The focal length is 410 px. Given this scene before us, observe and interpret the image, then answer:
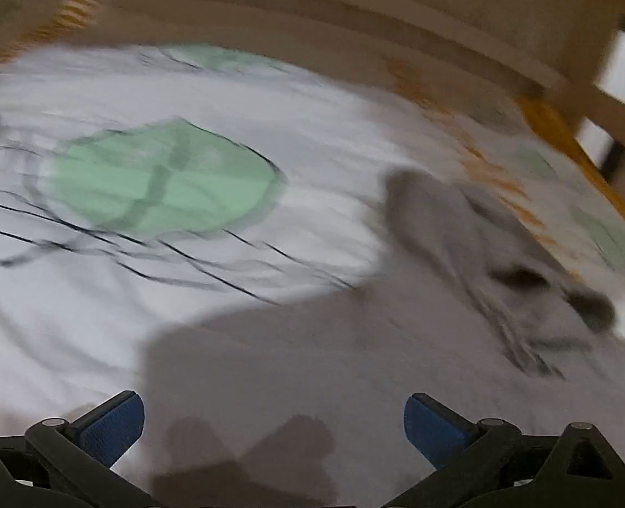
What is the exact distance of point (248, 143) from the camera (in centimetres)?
46.2

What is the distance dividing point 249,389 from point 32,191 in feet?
0.835

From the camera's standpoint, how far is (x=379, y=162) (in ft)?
1.657

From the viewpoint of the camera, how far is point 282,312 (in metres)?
0.238

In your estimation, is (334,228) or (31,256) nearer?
(31,256)

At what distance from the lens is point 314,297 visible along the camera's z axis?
25.4cm

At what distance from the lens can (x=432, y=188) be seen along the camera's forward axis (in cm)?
33.7

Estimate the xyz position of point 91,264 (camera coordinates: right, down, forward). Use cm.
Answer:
(-14.2, 0.4, 23.8)

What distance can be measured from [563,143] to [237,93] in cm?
87.4

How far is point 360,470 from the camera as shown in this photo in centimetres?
16.7

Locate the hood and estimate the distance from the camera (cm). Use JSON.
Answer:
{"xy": [473, 227], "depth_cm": 33.2}

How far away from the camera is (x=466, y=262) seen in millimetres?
311

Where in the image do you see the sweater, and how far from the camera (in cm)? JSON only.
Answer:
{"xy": [390, 354], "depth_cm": 23.0}

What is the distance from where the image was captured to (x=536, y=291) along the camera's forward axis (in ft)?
1.068

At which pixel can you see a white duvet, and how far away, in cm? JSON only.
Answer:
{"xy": [4, 293], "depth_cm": 19.7}

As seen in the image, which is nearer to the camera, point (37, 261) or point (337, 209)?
point (37, 261)

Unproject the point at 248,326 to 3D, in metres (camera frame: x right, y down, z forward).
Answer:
(-0.035, 0.040, 0.223)

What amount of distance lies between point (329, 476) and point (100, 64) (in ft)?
2.304

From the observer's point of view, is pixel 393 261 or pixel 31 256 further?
pixel 393 261

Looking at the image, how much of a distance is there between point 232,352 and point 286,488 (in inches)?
3.05
